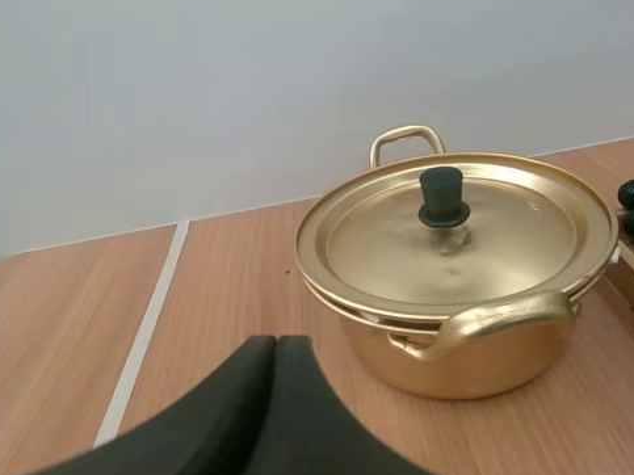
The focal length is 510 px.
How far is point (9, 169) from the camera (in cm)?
46.8
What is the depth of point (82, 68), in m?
0.425
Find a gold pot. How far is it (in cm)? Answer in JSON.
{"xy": [457, 293], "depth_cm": 23.1}
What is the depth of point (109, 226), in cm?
50.5
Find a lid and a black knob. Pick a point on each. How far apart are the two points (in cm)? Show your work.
Lid: at (393, 249), depth ≈ 26.7 cm
Black knob: at (445, 210), depth ≈ 27.0 cm
Offset in the image plane ≈ 3.5 cm
Depth offset = 27.0 - 26.7 = 0.3 cm
Straight-line distance = √(offset in the image plane² + depth offset²) = √(3.5² + 0.3²) = 3.5 cm
